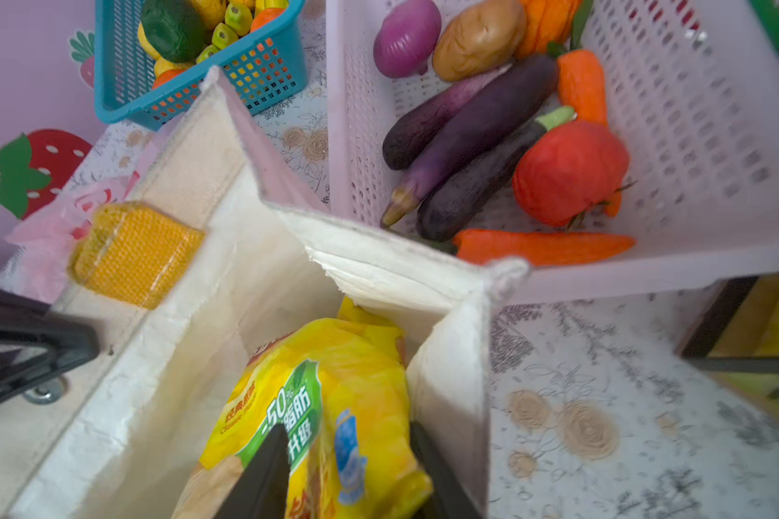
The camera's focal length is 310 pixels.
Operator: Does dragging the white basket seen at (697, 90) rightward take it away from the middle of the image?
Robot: yes
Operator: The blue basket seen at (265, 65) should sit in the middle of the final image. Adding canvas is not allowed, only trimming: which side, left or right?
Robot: right
